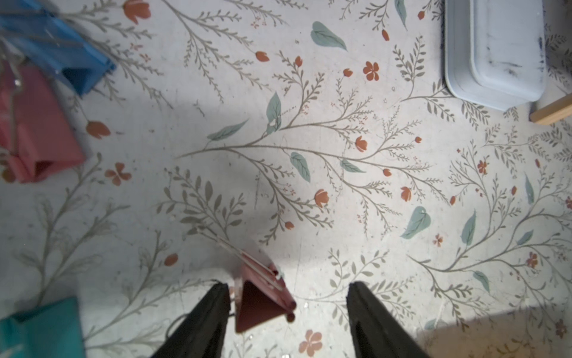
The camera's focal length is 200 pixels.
the blue binder clip at 80,67 side relative to gripper (left/right) ... left
the pink clip at 48,151 lateral position vs fingertips (centimeters; count right as positive) ... -12
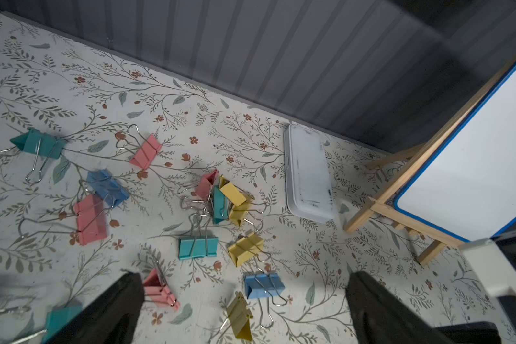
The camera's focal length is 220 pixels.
the wooden easel at 420,152 side relative to gripper (left/right) ... right
the pink clip at 88,209 lateral position vs fingertips (centimeters; positive means right) ... -18
